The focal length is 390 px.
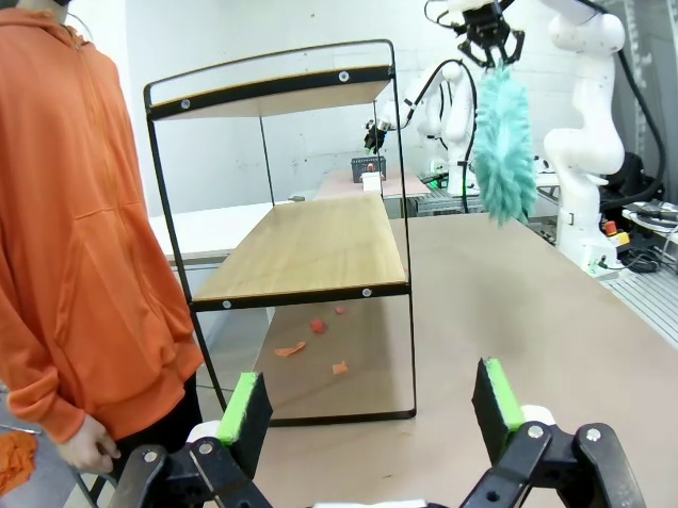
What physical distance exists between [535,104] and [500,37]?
11.211ft

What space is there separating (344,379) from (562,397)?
26.4 cm

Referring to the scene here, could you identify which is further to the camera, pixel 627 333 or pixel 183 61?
pixel 183 61

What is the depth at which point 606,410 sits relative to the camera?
1.077 feet

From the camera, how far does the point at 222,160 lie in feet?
10.053

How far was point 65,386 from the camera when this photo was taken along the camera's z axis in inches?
14.64

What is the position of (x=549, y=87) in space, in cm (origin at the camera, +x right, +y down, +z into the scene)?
(211.8, -168.6, 324.8)

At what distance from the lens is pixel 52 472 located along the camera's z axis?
1116 millimetres

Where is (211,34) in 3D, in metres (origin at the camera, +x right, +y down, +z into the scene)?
(-1.092, -1.885, 2.823)

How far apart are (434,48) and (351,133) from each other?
1.176 metres

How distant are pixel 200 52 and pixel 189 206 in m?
1.287

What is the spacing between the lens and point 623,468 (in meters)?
0.064

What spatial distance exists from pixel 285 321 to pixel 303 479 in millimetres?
326

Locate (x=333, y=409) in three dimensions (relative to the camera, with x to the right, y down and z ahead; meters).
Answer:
(-0.007, 0.175, 0.412)

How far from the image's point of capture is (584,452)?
0.074 meters

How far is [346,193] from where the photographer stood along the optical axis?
6.602ft

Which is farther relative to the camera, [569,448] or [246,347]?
[246,347]

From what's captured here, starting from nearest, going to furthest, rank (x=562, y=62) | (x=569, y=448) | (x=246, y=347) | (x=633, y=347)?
(x=569, y=448)
(x=633, y=347)
(x=246, y=347)
(x=562, y=62)

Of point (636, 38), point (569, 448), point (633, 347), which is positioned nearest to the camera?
point (569, 448)

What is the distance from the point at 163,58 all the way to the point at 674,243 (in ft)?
8.825

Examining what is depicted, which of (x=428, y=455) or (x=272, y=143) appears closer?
(x=428, y=455)

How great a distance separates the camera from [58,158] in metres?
0.359

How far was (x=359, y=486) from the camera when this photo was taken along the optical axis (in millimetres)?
304
